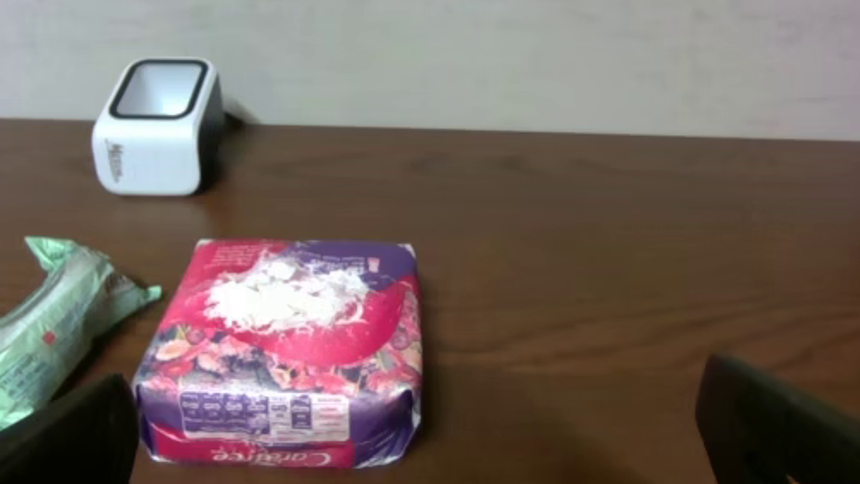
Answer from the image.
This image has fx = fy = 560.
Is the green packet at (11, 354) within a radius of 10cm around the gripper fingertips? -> no
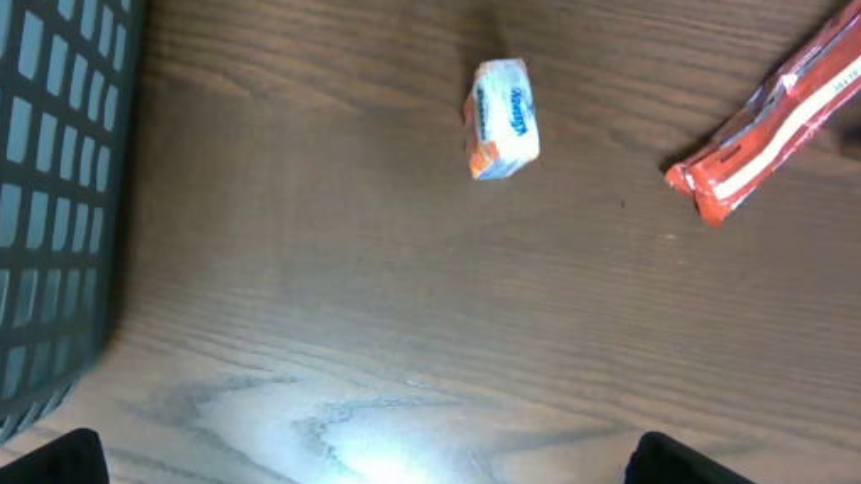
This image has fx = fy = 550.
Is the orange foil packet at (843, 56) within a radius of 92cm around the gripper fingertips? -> yes
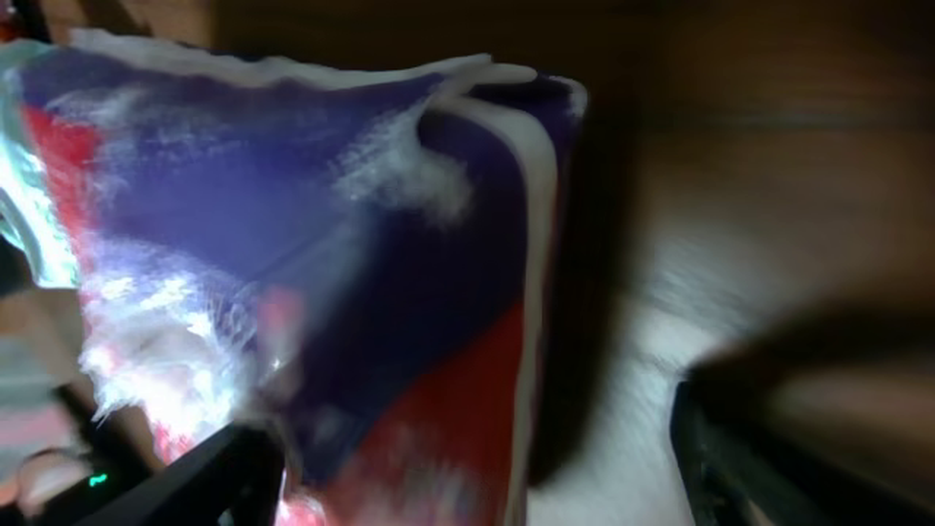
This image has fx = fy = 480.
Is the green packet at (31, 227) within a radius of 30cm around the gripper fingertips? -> yes
